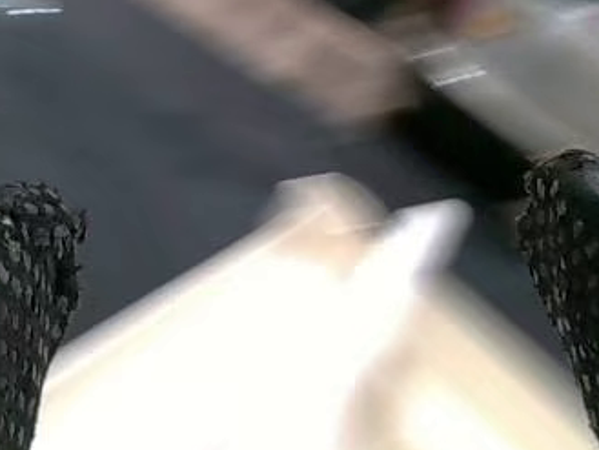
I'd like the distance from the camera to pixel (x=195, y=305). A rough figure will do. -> 0.30 m
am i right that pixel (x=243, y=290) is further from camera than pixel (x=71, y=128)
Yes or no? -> No
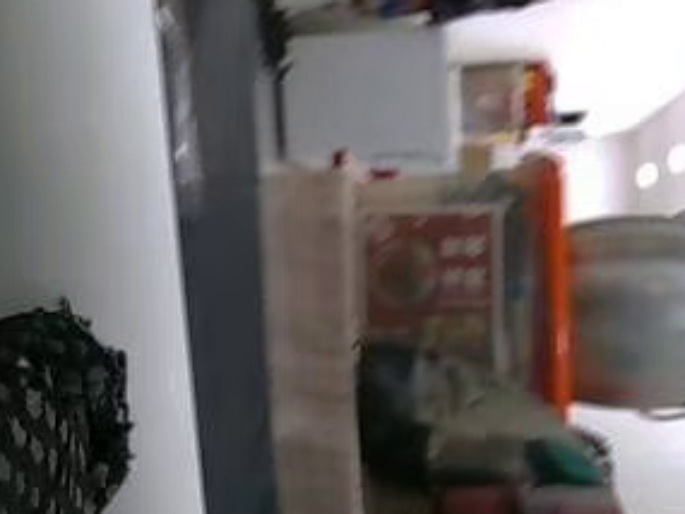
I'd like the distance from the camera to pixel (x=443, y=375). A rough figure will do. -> 1.08 m
